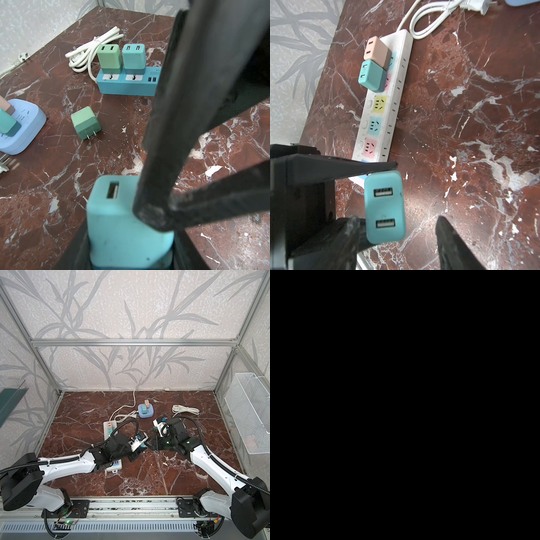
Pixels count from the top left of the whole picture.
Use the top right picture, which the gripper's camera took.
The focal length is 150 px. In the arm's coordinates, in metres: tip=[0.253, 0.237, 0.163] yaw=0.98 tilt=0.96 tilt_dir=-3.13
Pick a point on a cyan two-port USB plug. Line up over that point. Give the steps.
Cyan two-port USB plug: at (385, 207)
Where the gripper would land: (399, 221)
Offset right in the picture ≈ -0.007 m
Offset up in the picture ≈ 0.009 m
Picture right, in the arm's axes = (cos(yaw), sin(yaw)) = (cos(0.98), sin(0.98)) = (0.557, 0.830)
Picture up, in the arm's axes = (-sin(yaw), cos(yaw)) = (-0.830, 0.557)
Move = offset right × picture right + offset up × picture up = -0.007 × (0.557, 0.830) + 0.009 × (-0.830, 0.557) = (-0.011, -0.001) m
Target = tip + move = (0.253, 0.237) + (-0.011, -0.001) = (0.242, 0.236) m
Length of the move = √((-0.011)² + (-0.001)²) = 0.011 m
Lined up to begin with (within 0.02 m)? 0.011 < 0.02, so yes
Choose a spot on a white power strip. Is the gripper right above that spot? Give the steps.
White power strip: at (386, 103)
Where the gripper would land: (399, 221)
Offset right in the picture ≈ -0.115 m
Offset up in the picture ≈ 0.161 m
Picture right, in the arm's axes = (cos(yaw), sin(yaw)) = (cos(0.98), sin(0.98)) = (0.557, 0.830)
Picture up, in the arm's axes = (-sin(yaw), cos(yaw)) = (-0.830, 0.557)
Move = offset right × picture right + offset up × picture up = -0.115 × (0.557, 0.830) + 0.161 × (-0.830, 0.557) = (-0.198, -0.006) m
Target = tip + move = (0.253, 0.237) + (-0.198, -0.006) = (0.055, 0.231) m
Length of the move = √((-0.198)² + (-0.006)²) = 0.198 m
Lined up (within 0.02 m)? 0.198 ≥ 0.02, so no
